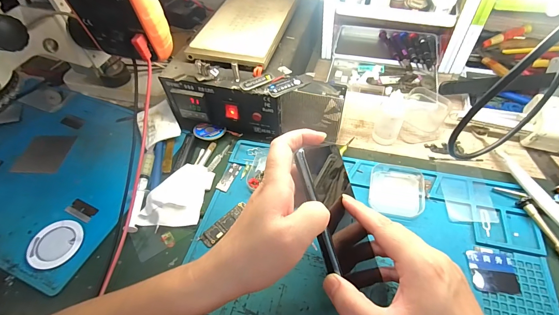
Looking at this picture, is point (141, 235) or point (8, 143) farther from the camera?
point (8, 143)

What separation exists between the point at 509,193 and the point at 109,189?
50.2 cm

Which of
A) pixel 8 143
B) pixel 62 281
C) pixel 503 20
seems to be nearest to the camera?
pixel 62 281

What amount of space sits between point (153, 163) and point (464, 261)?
392mm

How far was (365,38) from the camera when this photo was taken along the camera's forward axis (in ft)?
1.927

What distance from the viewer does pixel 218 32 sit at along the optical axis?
42.1 cm

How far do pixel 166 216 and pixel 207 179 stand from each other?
68 millimetres

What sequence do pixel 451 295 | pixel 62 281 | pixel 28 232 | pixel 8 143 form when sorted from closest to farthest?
pixel 451 295
pixel 62 281
pixel 28 232
pixel 8 143

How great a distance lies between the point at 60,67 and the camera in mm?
570

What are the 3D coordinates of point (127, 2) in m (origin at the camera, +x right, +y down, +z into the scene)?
(-0.139, -0.141, 0.280)

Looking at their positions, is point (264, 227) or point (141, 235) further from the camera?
point (141, 235)

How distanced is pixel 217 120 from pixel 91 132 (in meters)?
0.198

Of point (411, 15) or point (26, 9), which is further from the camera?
point (411, 15)

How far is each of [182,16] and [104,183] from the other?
33.6 cm

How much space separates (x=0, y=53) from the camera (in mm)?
306

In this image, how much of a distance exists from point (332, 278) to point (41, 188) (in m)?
0.390

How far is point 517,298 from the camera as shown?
0.283 metres

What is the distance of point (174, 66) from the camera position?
0.409 metres

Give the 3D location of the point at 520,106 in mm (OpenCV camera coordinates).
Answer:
(354, -74, 423)

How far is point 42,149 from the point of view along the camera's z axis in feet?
1.440

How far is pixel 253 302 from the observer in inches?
11.81

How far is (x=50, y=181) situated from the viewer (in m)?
0.406

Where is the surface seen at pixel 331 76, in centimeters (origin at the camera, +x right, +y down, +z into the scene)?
(8.9, -13.8, 50.4)
